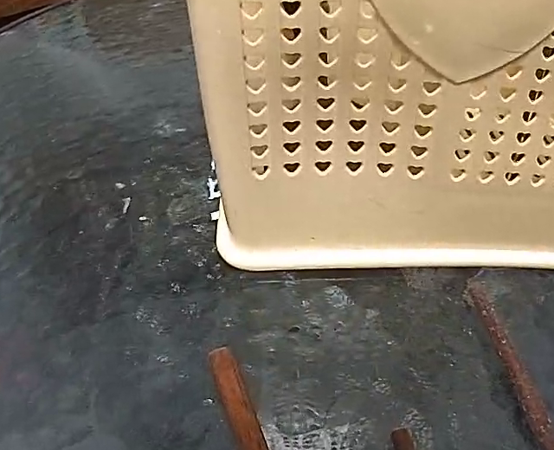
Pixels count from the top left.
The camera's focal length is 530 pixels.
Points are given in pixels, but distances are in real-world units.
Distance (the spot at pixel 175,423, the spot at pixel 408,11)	12.2 cm.
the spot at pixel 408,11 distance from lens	11.6 cm.
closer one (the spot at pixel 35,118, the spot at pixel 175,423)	The spot at pixel 175,423.
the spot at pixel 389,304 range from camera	16.6 cm.
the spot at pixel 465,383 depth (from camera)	14.3 cm.
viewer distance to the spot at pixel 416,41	12.1 cm.
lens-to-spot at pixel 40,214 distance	21.0 cm.
